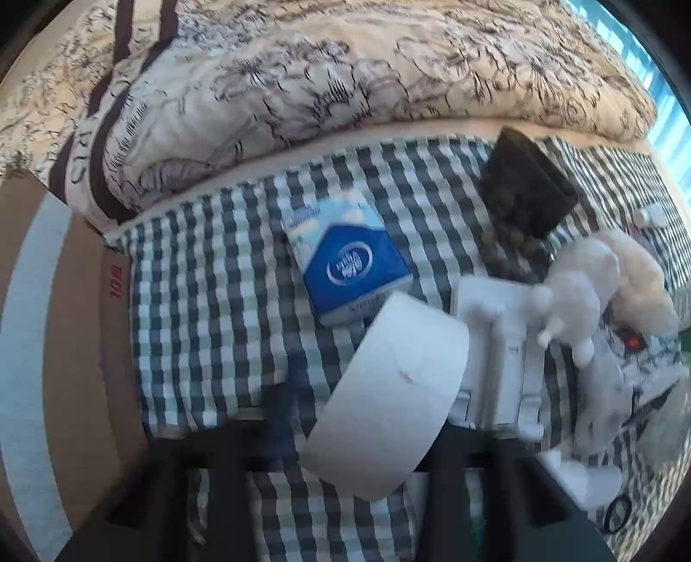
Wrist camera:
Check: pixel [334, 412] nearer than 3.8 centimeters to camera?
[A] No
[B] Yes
[A]
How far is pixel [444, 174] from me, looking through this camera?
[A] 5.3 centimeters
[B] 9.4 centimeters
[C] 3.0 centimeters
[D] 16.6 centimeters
[D]
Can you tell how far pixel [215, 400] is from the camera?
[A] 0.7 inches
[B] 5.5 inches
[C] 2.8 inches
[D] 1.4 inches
[B]
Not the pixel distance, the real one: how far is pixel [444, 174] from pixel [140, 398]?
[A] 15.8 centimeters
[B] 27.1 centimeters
[B]
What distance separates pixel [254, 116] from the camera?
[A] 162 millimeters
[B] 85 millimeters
[A]
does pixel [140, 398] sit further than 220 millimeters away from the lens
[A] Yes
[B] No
[B]
